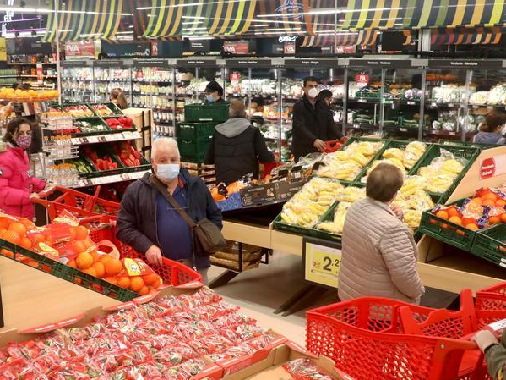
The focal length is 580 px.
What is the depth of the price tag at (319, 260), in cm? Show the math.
Edge pixels: (322, 241), (322, 285)
Actual size ≈ 33.3 cm
Size in pixels = 285 − 241 = 44 px
Depth = focal length × actual size ÷ size in pixels = 580 × 33.3 ÷ 44 = 439.0 cm
